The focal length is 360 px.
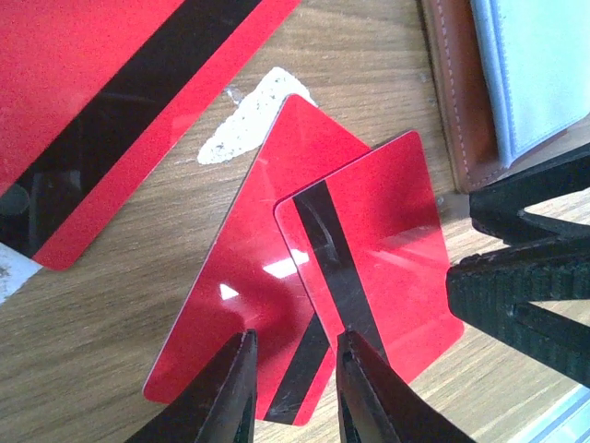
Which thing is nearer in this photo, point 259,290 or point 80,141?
point 80,141

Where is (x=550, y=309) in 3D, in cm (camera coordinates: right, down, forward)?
(12.4, 4.1, 17.2)

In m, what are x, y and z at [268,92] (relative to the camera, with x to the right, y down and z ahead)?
(-0.006, -0.033, 0.089)

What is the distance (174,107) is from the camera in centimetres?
7.9

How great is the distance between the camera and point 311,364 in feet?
0.36

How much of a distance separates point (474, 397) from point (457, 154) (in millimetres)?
107

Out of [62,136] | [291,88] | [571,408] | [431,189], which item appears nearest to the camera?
[62,136]

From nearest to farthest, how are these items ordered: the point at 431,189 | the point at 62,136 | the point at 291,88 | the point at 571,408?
1. the point at 62,136
2. the point at 291,88
3. the point at 431,189
4. the point at 571,408

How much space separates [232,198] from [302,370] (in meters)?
0.06

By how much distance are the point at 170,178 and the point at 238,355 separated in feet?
0.14

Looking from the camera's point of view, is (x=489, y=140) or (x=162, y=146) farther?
(x=489, y=140)

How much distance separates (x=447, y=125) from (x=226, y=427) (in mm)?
106

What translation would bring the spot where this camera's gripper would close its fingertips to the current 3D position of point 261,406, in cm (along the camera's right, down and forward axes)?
(-1.0, 1.9, 1.0)

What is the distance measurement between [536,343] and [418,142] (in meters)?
0.06

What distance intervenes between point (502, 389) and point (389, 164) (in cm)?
12.8

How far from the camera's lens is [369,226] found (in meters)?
0.11

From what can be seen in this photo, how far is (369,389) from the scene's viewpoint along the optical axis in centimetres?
6.6

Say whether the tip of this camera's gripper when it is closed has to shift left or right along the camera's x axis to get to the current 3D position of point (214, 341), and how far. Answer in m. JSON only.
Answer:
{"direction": "left", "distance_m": 0.022}

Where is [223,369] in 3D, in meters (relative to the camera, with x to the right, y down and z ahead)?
(-0.014, 0.029, 0.073)

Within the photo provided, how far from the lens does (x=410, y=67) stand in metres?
0.11

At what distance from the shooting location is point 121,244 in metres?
0.08

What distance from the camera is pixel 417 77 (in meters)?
0.11

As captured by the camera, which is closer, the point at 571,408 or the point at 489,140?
the point at 489,140

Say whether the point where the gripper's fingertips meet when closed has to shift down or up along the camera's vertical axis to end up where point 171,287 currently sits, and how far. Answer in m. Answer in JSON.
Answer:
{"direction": "up", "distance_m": 0.019}

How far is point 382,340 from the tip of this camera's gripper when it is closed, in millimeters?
40

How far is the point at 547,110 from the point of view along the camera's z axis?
0.13m

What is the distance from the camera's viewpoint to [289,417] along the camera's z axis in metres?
0.11
